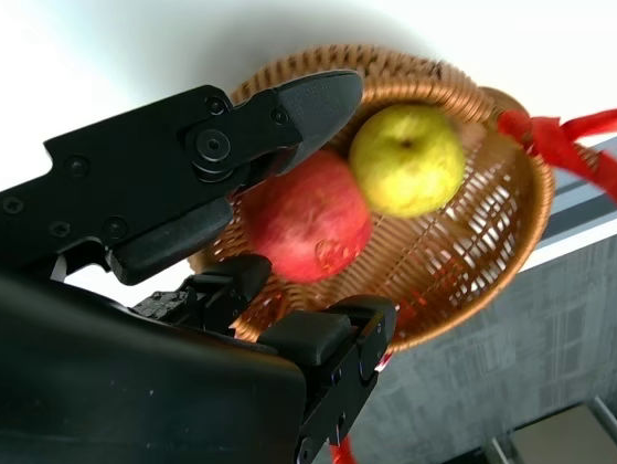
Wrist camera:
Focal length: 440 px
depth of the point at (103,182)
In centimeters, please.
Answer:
7.6 centimeters
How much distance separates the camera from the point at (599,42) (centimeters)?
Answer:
29.6 centimeters
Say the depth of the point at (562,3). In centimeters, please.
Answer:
26.9 centimeters
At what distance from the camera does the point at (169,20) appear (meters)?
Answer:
0.221 meters
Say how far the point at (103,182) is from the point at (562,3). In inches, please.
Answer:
11.9 inches
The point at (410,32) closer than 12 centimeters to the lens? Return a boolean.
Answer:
false
